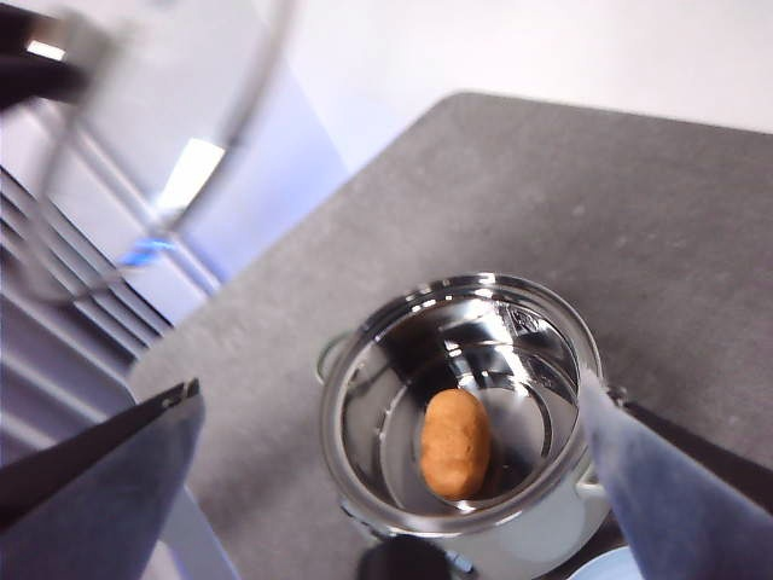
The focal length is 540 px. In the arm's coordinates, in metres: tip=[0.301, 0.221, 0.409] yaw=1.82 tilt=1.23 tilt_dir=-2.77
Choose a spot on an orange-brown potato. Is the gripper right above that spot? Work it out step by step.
Orange-brown potato: pixel (455, 444)
Going straight down, the gripper lands: below the image
Gap right in the image: about -0.043 m
Gap up in the image: about 0.160 m
Image right, in the arm's axes = (cos(yaw), sin(yaw)) = (cos(1.82), sin(1.82)) = (-0.247, 0.969)
Image up, in the arm's axes = (-sin(yaw), cos(yaw)) = (-0.969, -0.247)
Move = gap right * image right + gap up * image up = -0.043 * (-0.247, 0.969) + 0.160 * (-0.969, -0.247) = (-0.144, -0.081) m
New position = tip + move = (0.301, 0.221) + (-0.144, -0.081) = (0.157, 0.140) m
Length of the move = sqrt((-0.144)^2 + (-0.081)^2) = 0.165 m
Lined up (within 0.02 m)? 0.165 >= 0.02, so no
